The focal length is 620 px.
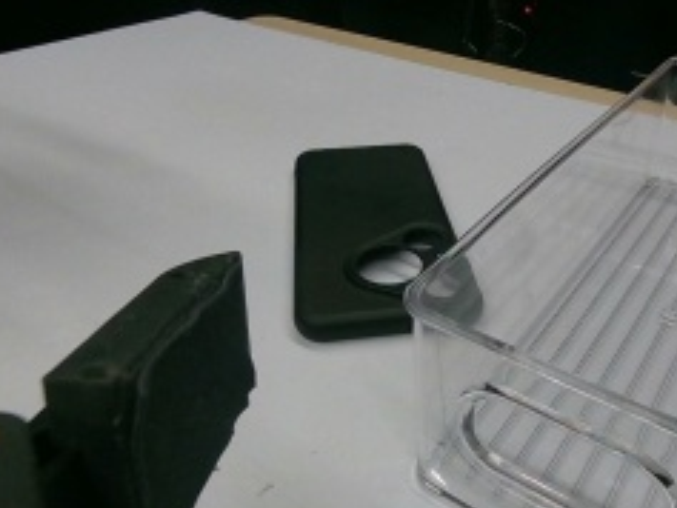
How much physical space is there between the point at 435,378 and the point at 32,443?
0.11 metres

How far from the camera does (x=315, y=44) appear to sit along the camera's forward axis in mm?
602

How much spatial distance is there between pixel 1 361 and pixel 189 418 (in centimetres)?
21.4

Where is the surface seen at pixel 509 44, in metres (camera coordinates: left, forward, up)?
(-0.568, 1.986, 0.696)

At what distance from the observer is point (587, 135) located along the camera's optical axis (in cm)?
23.0

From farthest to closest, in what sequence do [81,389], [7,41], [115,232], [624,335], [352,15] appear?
[352,15] → [7,41] → [115,232] → [624,335] → [81,389]

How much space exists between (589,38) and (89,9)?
1387 mm

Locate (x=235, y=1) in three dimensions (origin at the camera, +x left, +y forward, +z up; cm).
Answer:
(24.9, 159.6, 63.2)

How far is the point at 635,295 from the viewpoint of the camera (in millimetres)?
259

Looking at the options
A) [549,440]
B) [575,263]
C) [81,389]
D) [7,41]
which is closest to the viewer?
[81,389]

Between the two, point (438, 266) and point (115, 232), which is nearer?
point (438, 266)

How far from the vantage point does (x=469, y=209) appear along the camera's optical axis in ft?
1.10

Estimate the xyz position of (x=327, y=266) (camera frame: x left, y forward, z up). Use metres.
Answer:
(0.004, 0.279, -0.006)

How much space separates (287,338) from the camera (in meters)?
0.26

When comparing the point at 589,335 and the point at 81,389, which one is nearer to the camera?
the point at 81,389

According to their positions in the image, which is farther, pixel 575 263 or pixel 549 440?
pixel 575 263

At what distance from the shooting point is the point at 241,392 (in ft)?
0.32

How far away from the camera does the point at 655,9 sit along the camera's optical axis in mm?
1655

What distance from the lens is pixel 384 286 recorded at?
26.2 cm

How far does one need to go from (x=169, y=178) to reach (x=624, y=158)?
25.5 centimetres

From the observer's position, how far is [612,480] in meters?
0.18

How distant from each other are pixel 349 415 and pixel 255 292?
0.09 meters

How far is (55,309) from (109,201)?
0.10 metres
